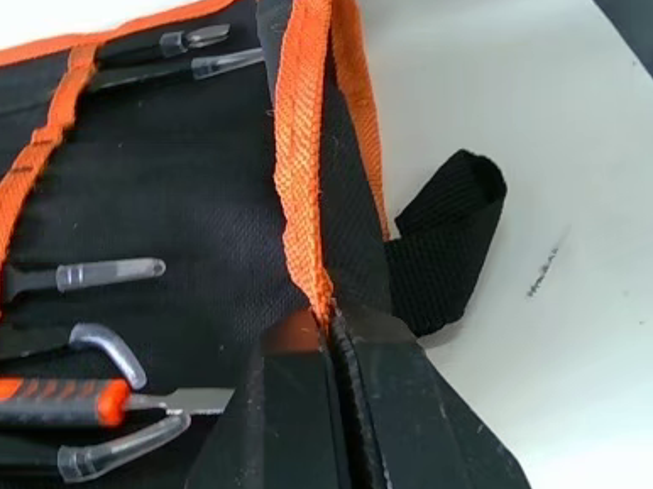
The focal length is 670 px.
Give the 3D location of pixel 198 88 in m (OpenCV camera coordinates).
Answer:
(-0.038, -0.045, 0.193)

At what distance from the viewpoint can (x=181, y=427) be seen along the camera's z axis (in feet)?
0.389

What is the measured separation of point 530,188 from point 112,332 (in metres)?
0.096

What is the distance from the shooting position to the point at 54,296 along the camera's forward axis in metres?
0.145

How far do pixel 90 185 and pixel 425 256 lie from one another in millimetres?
89

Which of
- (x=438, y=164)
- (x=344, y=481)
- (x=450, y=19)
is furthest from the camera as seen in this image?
(x=450, y=19)

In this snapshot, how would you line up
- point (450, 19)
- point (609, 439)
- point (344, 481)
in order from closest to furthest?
point (344, 481), point (609, 439), point (450, 19)

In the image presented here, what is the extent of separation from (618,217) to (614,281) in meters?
0.018

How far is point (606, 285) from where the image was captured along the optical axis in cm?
13.3

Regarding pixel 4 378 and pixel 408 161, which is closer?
pixel 4 378

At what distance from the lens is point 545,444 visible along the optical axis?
11.3 cm

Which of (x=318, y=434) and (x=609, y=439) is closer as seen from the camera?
(x=318, y=434)

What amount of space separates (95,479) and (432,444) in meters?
0.074

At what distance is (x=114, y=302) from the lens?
0.463 feet

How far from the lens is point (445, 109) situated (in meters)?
0.176

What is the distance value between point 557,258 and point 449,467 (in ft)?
0.282

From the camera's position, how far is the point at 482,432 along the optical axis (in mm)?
68

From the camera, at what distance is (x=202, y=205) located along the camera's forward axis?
0.153 meters

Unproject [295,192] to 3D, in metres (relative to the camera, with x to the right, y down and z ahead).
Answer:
(-0.006, -0.010, 0.125)

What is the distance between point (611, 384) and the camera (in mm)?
118

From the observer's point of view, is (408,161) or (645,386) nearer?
(645,386)

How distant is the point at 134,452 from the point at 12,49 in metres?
0.182

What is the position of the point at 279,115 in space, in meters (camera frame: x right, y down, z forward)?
(-0.010, -0.026, 0.135)
